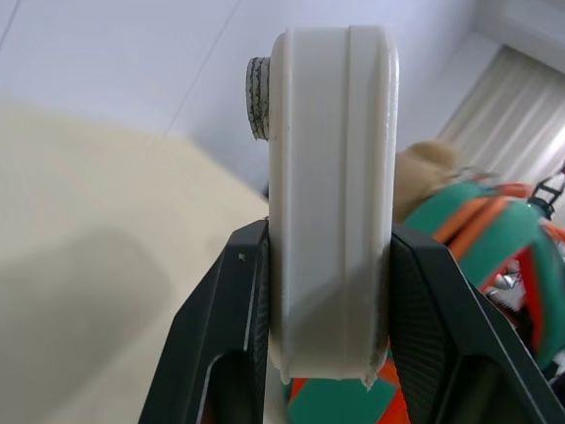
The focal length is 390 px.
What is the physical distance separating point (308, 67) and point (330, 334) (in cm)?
5.8

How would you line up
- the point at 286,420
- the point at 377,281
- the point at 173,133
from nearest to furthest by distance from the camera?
1. the point at 377,281
2. the point at 286,420
3. the point at 173,133

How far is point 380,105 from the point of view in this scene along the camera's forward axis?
0.267ft

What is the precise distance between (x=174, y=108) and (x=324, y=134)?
30.01 inches

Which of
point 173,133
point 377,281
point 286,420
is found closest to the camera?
point 377,281

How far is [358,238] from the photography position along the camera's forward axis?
80 mm

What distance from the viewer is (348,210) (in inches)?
3.19

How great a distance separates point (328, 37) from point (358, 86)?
1.3 cm

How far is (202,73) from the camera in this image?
77.5 cm

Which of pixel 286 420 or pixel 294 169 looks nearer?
pixel 294 169

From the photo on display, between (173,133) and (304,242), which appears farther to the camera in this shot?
(173,133)

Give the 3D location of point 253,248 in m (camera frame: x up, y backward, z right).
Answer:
(-0.007, -0.076, -0.006)

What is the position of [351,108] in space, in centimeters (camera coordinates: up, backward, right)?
(2.2, -8.2, 1.5)

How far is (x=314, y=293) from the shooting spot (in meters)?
0.082

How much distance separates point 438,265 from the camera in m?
0.070

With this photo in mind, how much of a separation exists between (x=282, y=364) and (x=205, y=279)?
29 mm

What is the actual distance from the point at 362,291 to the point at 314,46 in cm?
5.4

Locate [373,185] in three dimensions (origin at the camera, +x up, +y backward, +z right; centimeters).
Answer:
(0.6, -8.1, 1.9)

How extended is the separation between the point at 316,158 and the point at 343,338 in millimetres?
39

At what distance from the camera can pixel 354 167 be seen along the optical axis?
0.267 ft

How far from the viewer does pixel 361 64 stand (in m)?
0.082

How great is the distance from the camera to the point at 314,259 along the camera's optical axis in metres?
0.081

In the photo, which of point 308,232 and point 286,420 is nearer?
point 308,232
